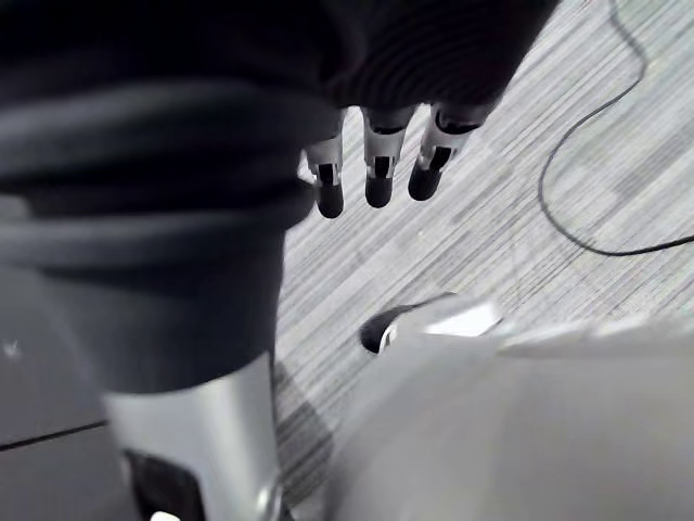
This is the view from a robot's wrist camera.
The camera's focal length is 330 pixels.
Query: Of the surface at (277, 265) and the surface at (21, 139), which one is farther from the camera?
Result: The surface at (277, 265)
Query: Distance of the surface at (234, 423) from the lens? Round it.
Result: 2 inches
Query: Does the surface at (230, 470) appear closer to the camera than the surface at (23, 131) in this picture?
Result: No
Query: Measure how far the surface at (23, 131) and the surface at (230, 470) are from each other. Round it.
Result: 2 inches
